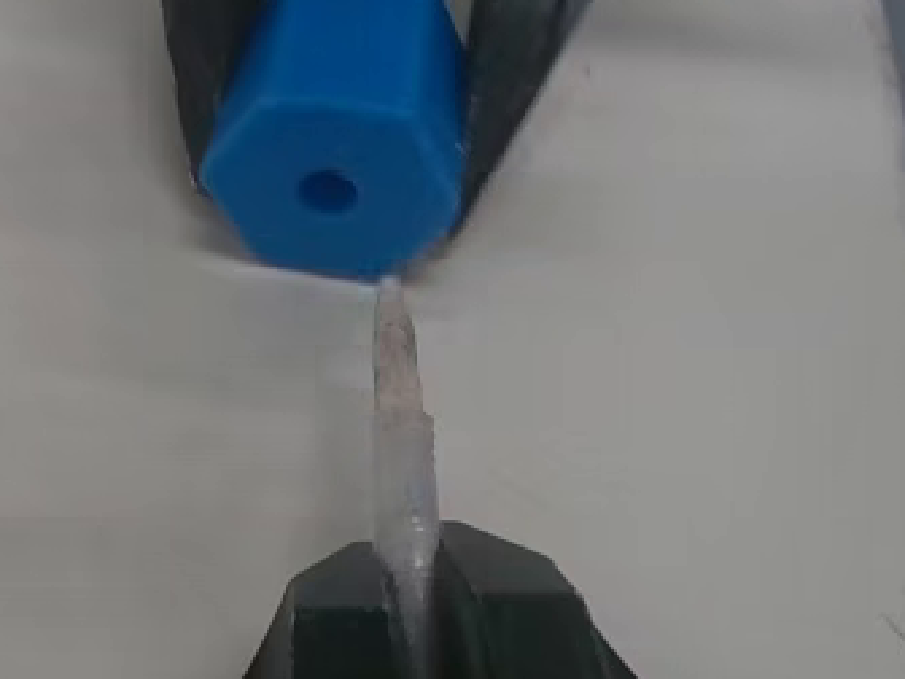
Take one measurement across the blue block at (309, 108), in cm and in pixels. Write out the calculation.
True size ≈ 2.7 cm
Edge pixels: (228, 97), (460, 131)
Size in the image = √((460 − 228)² + (131 − 97)²) = 234 px
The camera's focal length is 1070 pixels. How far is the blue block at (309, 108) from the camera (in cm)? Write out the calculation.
Distance from the camera = focal length × true size ÷ size in the image = 1070 × 2.7 ÷ 234 = 12.3 cm
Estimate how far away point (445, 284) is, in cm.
13.5
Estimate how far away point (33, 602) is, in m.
0.110
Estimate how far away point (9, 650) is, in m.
0.108
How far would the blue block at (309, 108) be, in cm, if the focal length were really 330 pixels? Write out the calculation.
Distance from the camera = focal length × true size ÷ size in the image = 330 × 2.7 ÷ 234 = 3.8 cm
